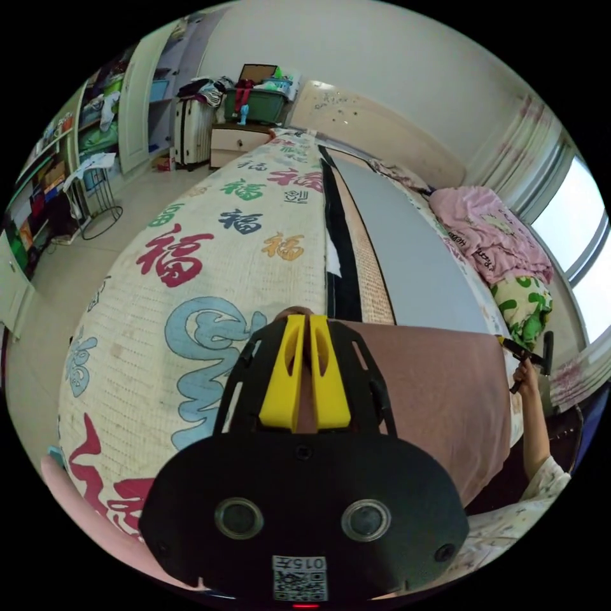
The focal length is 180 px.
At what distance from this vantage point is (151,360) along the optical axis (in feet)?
0.59

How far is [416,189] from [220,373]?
222.8 centimetres

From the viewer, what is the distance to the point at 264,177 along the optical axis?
1.754 feet

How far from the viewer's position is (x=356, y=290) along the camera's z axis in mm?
341

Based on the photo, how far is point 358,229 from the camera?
1.579 ft

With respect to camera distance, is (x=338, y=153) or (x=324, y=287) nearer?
(x=324, y=287)

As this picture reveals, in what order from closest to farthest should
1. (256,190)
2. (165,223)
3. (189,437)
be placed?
1. (189,437)
2. (165,223)
3. (256,190)

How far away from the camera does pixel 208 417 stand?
0.18 metres

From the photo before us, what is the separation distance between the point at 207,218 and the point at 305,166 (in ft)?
2.16

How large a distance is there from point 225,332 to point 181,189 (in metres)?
2.05

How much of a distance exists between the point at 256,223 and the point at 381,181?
1.23 metres

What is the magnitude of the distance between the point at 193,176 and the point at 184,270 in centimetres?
223.5

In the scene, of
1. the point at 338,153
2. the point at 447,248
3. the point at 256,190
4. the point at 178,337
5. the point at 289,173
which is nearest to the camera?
the point at 178,337

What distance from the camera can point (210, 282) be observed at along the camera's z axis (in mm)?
271

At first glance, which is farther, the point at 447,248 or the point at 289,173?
the point at 447,248

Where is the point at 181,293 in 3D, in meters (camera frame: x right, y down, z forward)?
(-0.203, -0.030, 0.242)

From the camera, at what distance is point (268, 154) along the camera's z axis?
28.51 inches

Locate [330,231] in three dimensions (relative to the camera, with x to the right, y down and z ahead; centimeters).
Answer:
(5.3, -19.4, 40.6)

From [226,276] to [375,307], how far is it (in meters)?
0.28

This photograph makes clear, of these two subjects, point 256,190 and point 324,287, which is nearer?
point 324,287

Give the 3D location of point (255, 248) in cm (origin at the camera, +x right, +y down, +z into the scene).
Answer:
(-10.5, -12.7, 33.5)

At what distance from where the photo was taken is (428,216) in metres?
0.99

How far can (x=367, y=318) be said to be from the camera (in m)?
0.32
